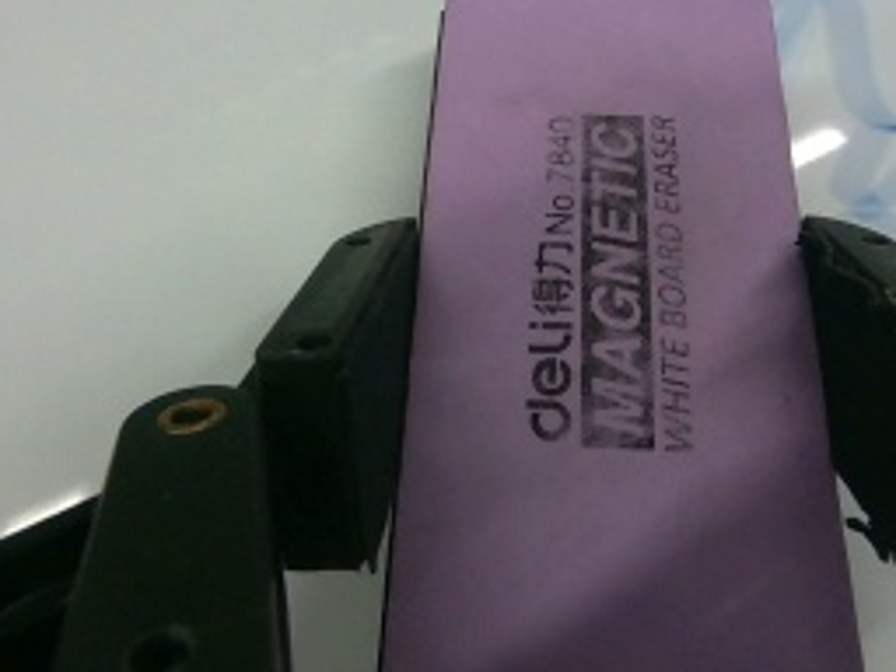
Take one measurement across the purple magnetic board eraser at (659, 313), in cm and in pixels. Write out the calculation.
Real span ≈ 4.4 cm
Edge pixels: (418, 313), (806, 313)
Span in pixels = 806 − 418 = 388 px
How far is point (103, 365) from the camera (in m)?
0.126
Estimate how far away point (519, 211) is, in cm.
9.0
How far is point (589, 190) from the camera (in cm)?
9.1
